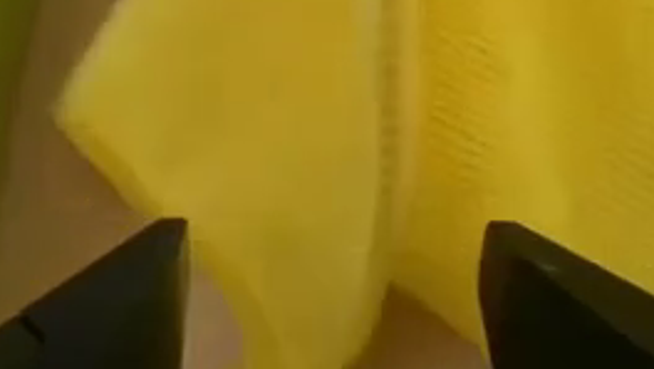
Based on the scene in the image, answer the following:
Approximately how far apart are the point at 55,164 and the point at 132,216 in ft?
0.076

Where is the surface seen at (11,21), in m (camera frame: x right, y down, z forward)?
(-0.071, -0.036, 0.172)

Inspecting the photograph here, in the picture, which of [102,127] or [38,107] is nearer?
[102,127]

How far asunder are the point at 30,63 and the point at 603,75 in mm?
120

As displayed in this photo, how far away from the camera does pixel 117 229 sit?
15.5 centimetres

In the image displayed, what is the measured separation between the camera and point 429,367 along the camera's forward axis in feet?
0.424

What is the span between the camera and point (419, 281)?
0.425 feet

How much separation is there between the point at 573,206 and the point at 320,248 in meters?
0.039

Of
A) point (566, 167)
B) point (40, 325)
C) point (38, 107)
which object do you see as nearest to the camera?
point (40, 325)

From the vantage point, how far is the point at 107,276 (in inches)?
3.23

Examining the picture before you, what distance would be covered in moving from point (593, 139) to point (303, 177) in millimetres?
46

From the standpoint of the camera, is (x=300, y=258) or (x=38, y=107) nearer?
(x=300, y=258)

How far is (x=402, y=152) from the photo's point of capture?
0.130 metres

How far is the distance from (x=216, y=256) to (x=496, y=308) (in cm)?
5.1

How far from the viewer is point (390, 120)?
0.129 meters

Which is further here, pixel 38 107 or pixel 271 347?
pixel 38 107

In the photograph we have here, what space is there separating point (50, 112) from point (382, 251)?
8.3 cm

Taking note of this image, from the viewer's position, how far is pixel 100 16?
174 mm

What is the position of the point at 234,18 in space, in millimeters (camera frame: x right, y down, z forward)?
(-16, -28, 134)

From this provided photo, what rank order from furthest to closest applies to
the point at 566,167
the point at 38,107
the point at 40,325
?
the point at 38,107 > the point at 566,167 > the point at 40,325

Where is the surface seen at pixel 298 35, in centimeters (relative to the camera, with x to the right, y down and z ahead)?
(-0.5, -2.5, 13.3)

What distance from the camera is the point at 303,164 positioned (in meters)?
0.131

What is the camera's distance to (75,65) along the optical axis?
17.1cm
